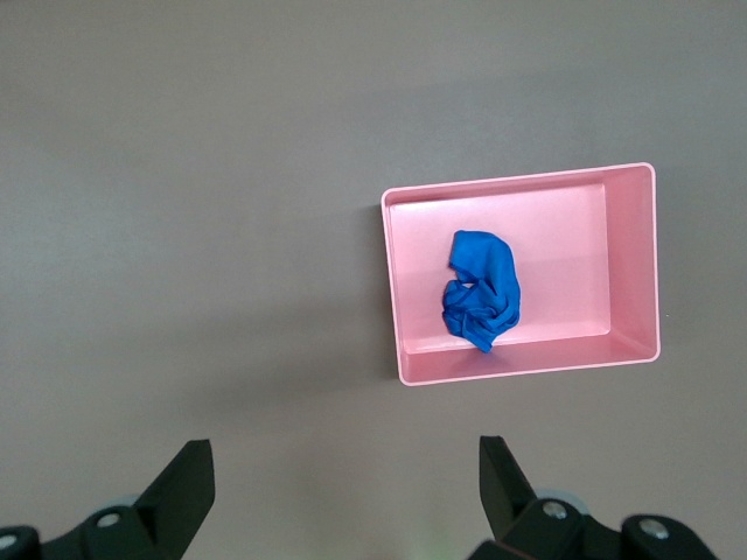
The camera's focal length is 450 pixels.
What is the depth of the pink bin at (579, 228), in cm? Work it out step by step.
Real span ≈ 33.6 cm
Opposite edges: (391, 288), (656, 261)
Span in pixels = sqrt((656 - 391)^2 + (288 - 261)^2) = 266 px
Depth = focal length * real span / span in pixels = 450 * 33.6 / 266 = 56.8 cm
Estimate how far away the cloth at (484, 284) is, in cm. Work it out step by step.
Real span ≈ 15.3 cm
Opposite edges: (475, 344), (493, 235)
Span in pixels = sqrt((493 - 475)^2 + (344 - 235)^2) = 110 px
Depth = focal length * real span / span in pixels = 450 * 15.3 / 110 = 62.6 cm
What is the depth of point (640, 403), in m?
0.658
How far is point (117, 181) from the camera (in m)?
0.629
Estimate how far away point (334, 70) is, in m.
0.603
